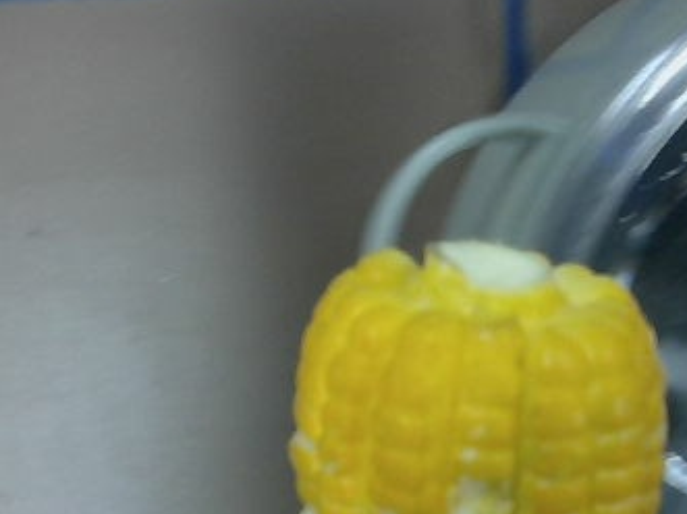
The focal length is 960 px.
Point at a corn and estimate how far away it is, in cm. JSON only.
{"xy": [478, 442], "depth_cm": 11.4}
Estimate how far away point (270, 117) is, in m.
0.350
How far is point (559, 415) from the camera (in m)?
0.116
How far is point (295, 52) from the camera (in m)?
0.347
